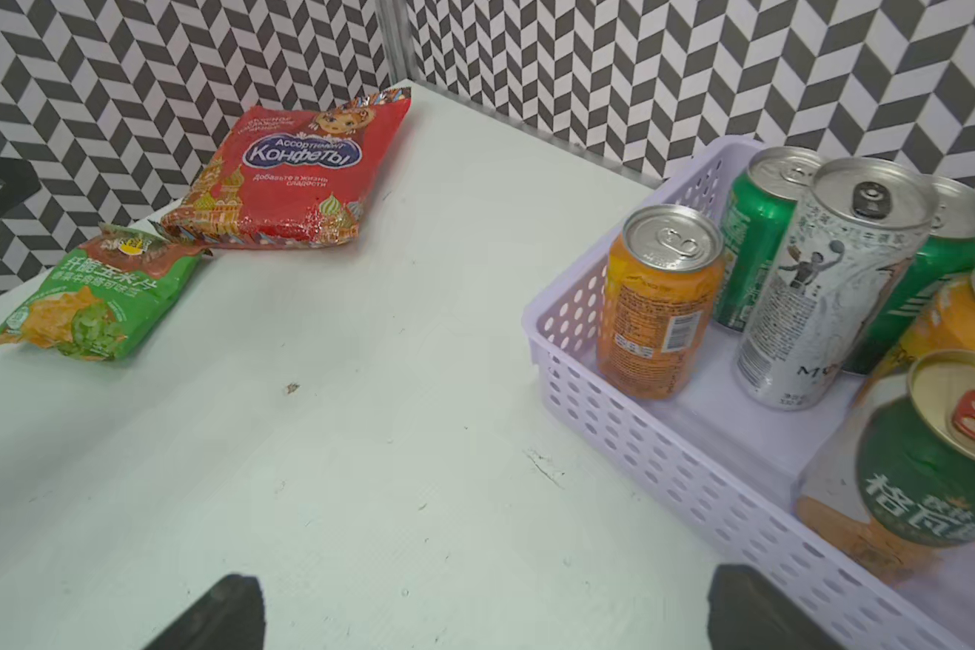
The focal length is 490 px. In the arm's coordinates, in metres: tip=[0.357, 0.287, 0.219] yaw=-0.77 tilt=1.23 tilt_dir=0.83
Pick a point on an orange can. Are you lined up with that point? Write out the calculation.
Orange can: pixel (665, 254)
Going straight down, the gripper lands: below the picture
Error right in the picture ≈ 0.108 m
Error up in the picture ≈ 0.184 m
Picture right, in the arm's axes = (cos(yaw), sin(yaw)) = (cos(-0.77), sin(-0.77)) = (0.718, -0.696)
Picture up, in the arm's axes = (-sin(yaw), cos(yaw)) = (0.696, 0.718)
Move = error right × picture right + error up × picture up = 0.108 × (0.718, -0.696) + 0.184 × (0.696, 0.718) = (0.206, 0.057) m
Goal = tip + move = (0.357, 0.287) + (0.206, 0.057) = (0.563, 0.344) m
Distance to move = √(0.206² + 0.057²) = 0.214 m
Lined up (within 0.02 m)? 0.214 ≥ 0.02, so no
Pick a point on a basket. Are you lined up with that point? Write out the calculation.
Basket: pixel (942, 642)
Going straight down, the gripper lands: below the picture
Error right in the picture ≈ 0.175 m
Error up in the picture ≈ 0.016 m
Picture right, in the arm's axes = (cos(yaw), sin(yaw)) = (cos(-0.77), sin(-0.77)) = (0.718, -0.696)
Picture up, in the arm's axes = (-sin(yaw), cos(yaw)) = (0.696, 0.718)
Move = error right × picture right + error up × picture up = 0.175 × (0.718, -0.696) + 0.016 × (0.696, 0.718) = (0.137, -0.110) m
Goal = tip + move = (0.357, 0.287) + (0.137, -0.110) = (0.494, 0.177) m
Distance to move = √(0.137² + (-0.110)²) = 0.176 m
Lined up (within 0.02 m)? 0.176 ≥ 0.02, so no
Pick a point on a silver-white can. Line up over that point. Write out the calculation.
Silver-white can: pixel (863, 217)
Going straight down, the gripper lands: below the picture
Error right in the picture ≈ 0.191 m
Error up in the picture ≈ 0.168 m
Picture right, in the arm's axes = (cos(yaw), sin(yaw)) = (cos(-0.77), sin(-0.77)) = (0.718, -0.696)
Picture up, in the arm's axes = (-sin(yaw), cos(yaw)) = (0.696, 0.718)
Move = error right × picture right + error up × picture up = 0.191 × (0.718, -0.696) + 0.168 × (0.696, 0.718) = (0.254, -0.012) m
Goal = tip + move = (0.357, 0.287) + (0.254, -0.012) = (0.611, 0.275) m
Distance to move = √(0.254² + (-0.012)²) = 0.254 m
Already lined up (within 0.02 m)? 0.254 ≥ 0.02, so no
